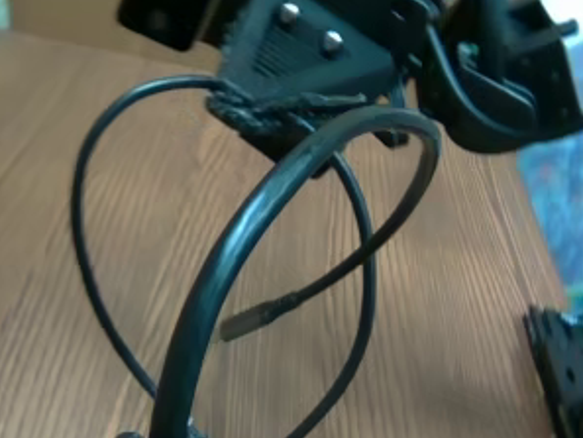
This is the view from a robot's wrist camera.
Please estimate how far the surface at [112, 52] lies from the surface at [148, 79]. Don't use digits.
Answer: ten centimetres
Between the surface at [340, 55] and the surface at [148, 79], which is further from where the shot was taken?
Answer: the surface at [148, 79]
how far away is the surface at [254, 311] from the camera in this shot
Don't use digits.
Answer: fifty-nine centimetres
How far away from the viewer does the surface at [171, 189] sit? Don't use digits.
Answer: seventy-three centimetres
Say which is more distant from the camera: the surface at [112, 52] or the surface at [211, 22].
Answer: the surface at [112, 52]
